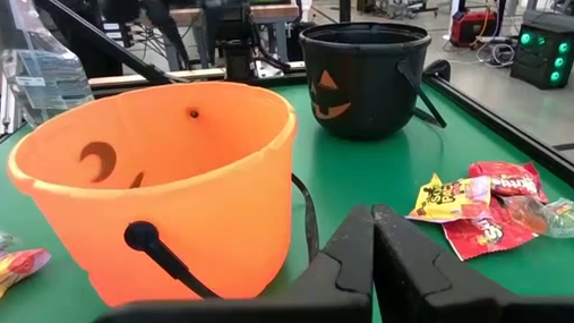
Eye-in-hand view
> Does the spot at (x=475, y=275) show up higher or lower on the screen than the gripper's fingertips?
lower
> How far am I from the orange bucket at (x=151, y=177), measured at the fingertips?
~28.5 centimeters
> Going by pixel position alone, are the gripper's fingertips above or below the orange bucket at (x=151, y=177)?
below
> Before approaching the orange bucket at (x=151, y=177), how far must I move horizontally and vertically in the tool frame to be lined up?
left 17.5 centimeters, down 7.2 centimeters
